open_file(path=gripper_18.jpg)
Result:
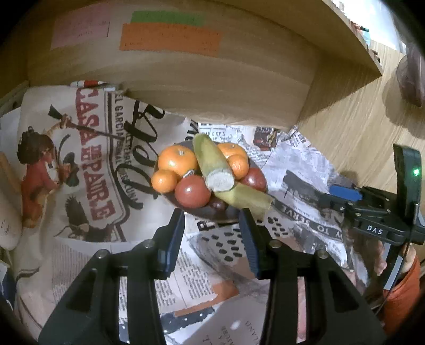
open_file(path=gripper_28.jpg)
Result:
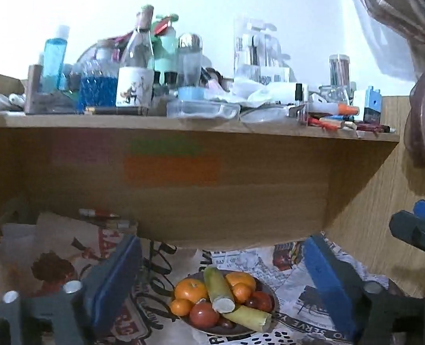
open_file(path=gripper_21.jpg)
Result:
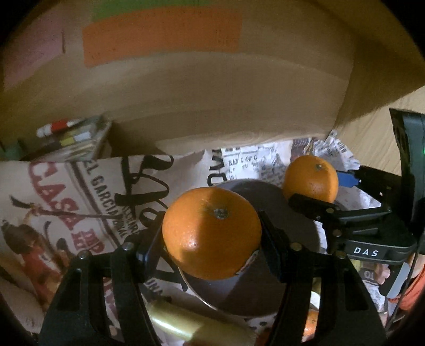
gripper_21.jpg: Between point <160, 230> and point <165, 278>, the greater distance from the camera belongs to point <165, 278>.
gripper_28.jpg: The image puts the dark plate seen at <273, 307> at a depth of thirty-seven centimetres.
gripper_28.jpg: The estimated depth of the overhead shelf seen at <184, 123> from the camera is thirty centimetres.
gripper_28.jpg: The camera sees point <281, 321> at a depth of thirty-five centimetres.
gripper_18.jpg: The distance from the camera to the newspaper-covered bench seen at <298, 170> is thirty-seven centimetres.
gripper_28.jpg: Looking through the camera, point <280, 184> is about fifty-eight centimetres away.
